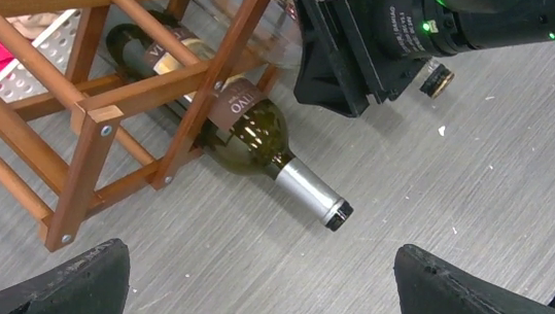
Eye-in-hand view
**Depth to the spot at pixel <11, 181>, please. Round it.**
31 centimetres.

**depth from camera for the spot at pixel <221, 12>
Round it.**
38 centimetres.

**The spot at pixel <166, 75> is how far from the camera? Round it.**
29 centimetres.

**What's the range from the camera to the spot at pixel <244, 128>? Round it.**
37 centimetres.

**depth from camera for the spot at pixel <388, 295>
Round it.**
44 centimetres.

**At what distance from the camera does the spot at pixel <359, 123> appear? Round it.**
49 centimetres.

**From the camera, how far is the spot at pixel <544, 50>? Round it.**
50 centimetres.

